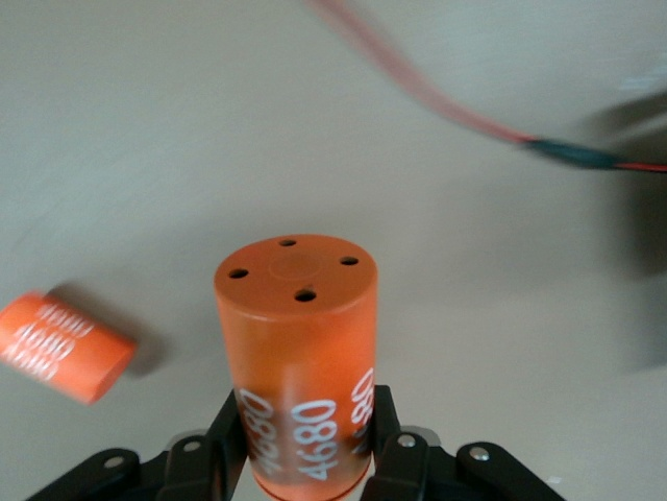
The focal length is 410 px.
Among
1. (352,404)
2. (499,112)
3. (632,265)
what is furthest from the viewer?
(632,265)

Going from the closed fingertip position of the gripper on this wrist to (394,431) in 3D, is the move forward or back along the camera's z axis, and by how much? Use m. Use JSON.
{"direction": "back", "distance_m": 0.041}

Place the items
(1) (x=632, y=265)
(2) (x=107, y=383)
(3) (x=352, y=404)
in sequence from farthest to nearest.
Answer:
1. (2) (x=107, y=383)
2. (1) (x=632, y=265)
3. (3) (x=352, y=404)

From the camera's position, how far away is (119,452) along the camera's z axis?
0.358 feet

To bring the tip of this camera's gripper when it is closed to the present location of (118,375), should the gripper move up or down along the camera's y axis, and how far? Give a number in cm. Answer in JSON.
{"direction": "down", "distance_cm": 2.9}

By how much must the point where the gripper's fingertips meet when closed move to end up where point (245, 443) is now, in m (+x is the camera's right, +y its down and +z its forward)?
(-0.023, 0.006, -0.017)

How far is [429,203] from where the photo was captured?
26.4cm

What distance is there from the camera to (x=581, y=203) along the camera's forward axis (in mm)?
258

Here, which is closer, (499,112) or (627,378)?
(499,112)

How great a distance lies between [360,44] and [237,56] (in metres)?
0.07

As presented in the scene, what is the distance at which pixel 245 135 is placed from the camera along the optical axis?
25.8 cm

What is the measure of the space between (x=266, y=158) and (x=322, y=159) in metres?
0.04

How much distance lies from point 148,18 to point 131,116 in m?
0.06

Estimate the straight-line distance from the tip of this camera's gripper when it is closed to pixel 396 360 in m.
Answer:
0.15

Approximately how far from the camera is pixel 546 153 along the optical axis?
25.1 centimetres

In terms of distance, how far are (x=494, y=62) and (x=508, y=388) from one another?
0.23 metres

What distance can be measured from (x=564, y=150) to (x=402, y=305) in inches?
5.61

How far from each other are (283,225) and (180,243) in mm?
75

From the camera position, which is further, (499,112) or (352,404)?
(499,112)

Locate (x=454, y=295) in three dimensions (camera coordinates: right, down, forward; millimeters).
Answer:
(82, 28, 282)

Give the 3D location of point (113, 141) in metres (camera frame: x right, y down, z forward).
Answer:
(-0.147, -0.075, 0.264)

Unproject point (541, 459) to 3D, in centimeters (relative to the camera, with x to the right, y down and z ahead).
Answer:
(16.2, 16.2, 31.7)

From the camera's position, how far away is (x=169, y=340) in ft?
1.00

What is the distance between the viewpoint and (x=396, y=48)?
238 mm

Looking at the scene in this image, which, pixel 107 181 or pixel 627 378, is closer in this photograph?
pixel 107 181

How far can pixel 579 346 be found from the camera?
287 millimetres

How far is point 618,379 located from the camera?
0.962ft
